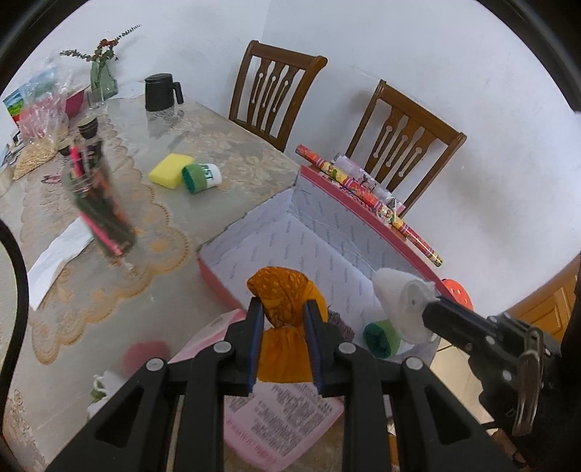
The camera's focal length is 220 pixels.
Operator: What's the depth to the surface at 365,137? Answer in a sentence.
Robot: Measured from the camera, the surface at 365,137 is 0.830 meters away.
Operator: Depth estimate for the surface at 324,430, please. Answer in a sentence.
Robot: The surface at 324,430 lies at roughly 0.139 meters from the camera.
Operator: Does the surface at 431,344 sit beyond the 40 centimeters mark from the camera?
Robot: no
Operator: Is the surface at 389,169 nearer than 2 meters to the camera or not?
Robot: yes
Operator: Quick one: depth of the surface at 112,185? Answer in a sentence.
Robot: Along the camera's viewing axis, the surface at 112,185 is 0.186 meters out.
